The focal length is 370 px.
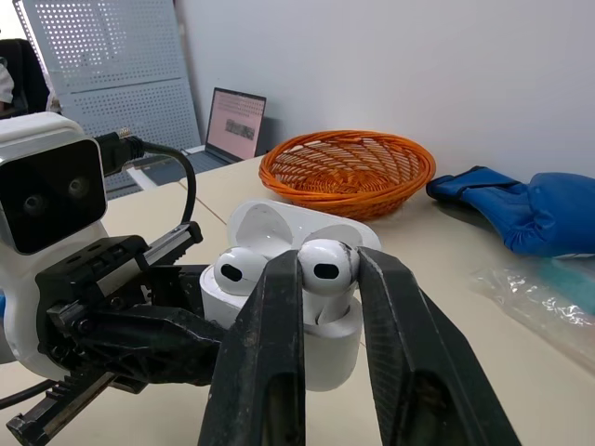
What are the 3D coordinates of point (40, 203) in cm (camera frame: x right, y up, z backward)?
(-9.8, 0.8, -13.6)

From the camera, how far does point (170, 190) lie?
720mm

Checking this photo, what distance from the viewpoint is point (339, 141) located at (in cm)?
74.4

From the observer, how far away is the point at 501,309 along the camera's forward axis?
41.8 centimetres

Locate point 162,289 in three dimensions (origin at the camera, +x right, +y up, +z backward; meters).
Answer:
(-0.065, -0.031, -0.170)

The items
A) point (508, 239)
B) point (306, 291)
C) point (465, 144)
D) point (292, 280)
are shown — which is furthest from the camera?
point (465, 144)

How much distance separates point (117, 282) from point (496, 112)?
626 millimetres

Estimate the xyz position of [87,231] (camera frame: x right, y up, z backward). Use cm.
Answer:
(-9.6, -0.3, -16.2)

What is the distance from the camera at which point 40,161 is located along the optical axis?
0.433 feet

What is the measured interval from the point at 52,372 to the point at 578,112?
2.115 ft

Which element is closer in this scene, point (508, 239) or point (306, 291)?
point (306, 291)

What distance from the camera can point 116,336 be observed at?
13.1 cm

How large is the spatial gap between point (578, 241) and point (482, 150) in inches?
10.04

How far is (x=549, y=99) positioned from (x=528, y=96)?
1.19 inches

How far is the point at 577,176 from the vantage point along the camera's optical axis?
18.07 inches

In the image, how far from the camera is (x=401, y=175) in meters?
0.668

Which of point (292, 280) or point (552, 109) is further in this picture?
point (552, 109)

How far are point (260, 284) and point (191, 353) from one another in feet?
0.184

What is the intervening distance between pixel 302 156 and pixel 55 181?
0.614 metres

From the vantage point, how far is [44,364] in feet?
0.462

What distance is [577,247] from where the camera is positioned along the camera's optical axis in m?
0.420

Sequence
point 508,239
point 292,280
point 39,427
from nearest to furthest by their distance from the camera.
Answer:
point 292,280 < point 39,427 < point 508,239
